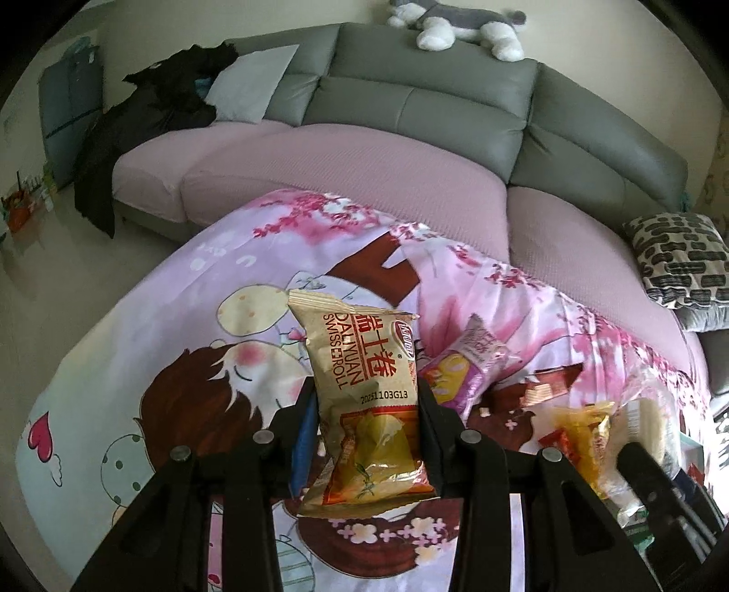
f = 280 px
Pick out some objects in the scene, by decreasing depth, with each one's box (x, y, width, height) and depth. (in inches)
gray pink sofa: [113, 24, 596, 360], 28.2 in
purple snack package: [419, 314, 94, 109], 7.6 in
brown snack wrapper: [482, 363, 101, 50], 7.4 in
yellow snack package: [289, 290, 146, 229], 4.1 in

